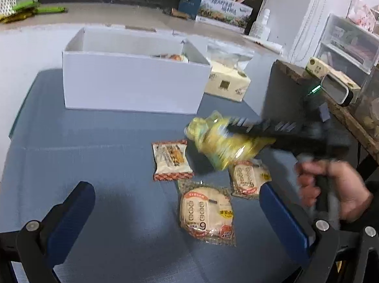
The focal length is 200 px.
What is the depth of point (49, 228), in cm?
6.3
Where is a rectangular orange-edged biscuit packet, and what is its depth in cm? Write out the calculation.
Pixel: (172, 160)
Opposite edges: (155, 162), (187, 159)
Size in the image = √((187 - 155)² + (162 - 159)²) = 32 px
Physical size ≈ 4.9 cm
Depth = focal length × physical size / size in the image = 200 × 4.9 / 32 = 30.6 cm
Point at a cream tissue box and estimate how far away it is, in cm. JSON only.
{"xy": [227, 84], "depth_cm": 50.6}
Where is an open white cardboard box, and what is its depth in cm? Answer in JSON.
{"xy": [133, 82], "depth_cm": 34.9}
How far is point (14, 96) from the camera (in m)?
0.440
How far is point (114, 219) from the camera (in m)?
0.216
